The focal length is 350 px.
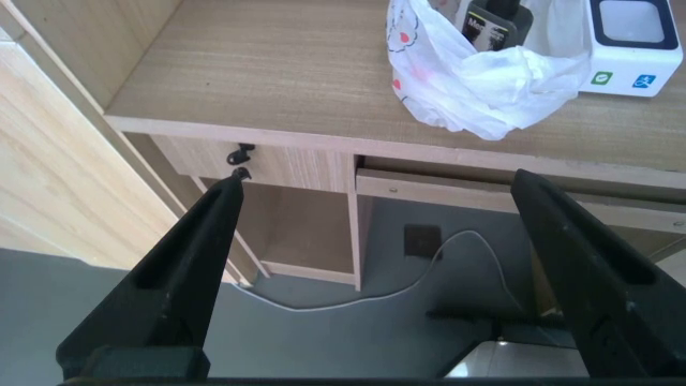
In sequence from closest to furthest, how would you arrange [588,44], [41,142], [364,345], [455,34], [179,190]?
[455,34] → [588,44] → [41,142] → [179,190] → [364,345]

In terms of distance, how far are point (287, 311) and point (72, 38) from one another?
81.7 cm

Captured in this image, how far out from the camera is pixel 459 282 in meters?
1.037

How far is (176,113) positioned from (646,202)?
0.623 meters

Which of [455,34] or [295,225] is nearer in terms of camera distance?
[455,34]

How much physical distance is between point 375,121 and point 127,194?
46.1 cm

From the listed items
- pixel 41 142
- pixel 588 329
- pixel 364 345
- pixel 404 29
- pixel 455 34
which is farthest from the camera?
pixel 364 345

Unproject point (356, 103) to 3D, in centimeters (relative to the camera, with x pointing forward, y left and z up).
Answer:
(43.8, -1.8, 12.2)

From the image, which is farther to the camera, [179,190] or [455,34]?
[179,190]

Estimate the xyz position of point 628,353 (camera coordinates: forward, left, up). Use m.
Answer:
(0.076, -0.062, -0.033)

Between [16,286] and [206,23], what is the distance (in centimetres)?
116.7

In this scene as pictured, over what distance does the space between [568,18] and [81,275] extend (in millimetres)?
1417

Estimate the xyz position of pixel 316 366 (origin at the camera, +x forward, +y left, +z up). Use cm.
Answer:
(93.8, 6.8, -44.1)

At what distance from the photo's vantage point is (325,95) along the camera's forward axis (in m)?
0.447

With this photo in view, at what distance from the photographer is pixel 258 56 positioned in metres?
0.492

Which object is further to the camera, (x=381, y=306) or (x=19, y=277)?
(x=19, y=277)

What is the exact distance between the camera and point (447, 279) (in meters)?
1.042

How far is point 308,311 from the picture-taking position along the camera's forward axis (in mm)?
1016

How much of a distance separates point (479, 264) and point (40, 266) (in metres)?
1.431

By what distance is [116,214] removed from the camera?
0.691 metres

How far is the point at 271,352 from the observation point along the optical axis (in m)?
0.963

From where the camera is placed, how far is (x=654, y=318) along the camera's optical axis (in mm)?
71

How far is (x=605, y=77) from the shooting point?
41.3 cm
